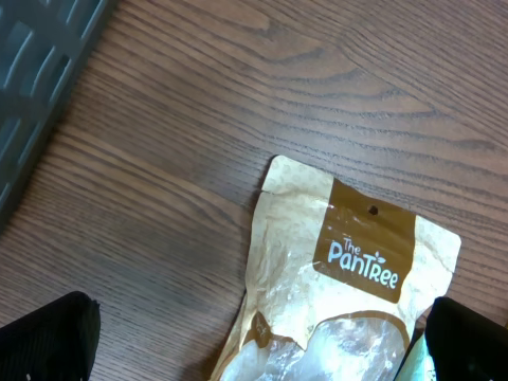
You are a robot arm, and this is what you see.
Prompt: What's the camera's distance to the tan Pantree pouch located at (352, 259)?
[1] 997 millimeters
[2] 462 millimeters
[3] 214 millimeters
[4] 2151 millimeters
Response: 3

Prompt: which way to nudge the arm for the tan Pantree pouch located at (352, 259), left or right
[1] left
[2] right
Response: 2

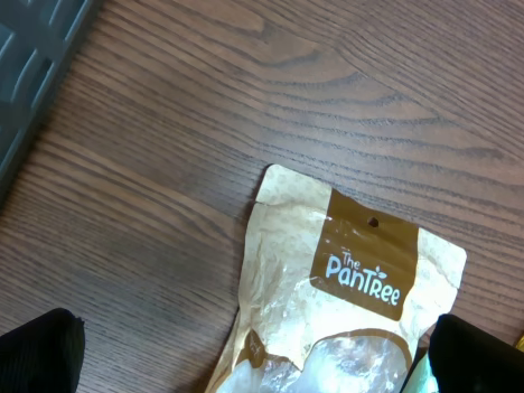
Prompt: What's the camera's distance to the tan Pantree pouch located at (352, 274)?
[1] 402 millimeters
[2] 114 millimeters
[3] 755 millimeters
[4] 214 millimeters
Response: 4

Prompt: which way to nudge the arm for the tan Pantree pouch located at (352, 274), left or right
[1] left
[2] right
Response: 2

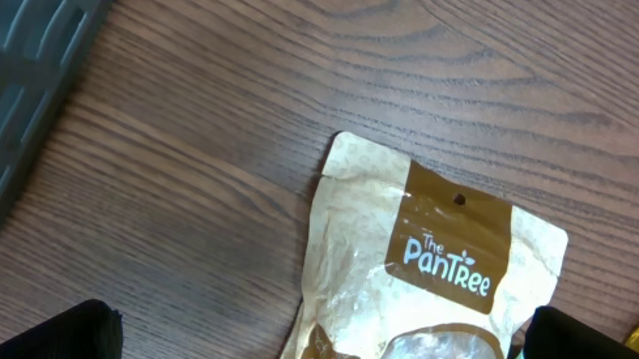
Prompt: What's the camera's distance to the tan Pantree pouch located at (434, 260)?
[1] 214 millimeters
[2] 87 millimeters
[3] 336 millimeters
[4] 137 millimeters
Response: 1

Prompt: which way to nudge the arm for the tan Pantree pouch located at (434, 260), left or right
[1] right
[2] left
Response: 1

